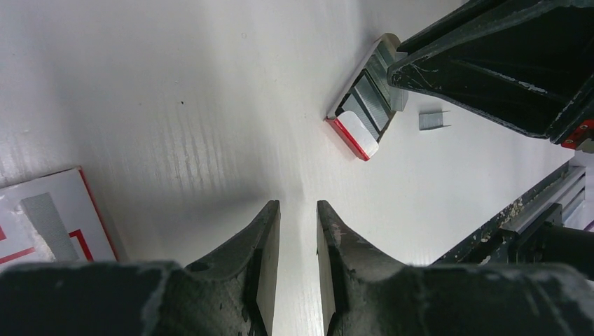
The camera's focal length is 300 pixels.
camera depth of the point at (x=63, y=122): 10.4 cm
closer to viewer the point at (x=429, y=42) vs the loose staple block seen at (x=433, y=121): the point at (x=429, y=42)
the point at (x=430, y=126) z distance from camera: 24.8 cm
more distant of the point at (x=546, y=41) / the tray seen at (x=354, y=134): the tray seen at (x=354, y=134)
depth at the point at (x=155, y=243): 12.6 cm
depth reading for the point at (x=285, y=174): 16.3 cm
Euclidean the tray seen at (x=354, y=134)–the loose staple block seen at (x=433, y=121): 10.7 cm
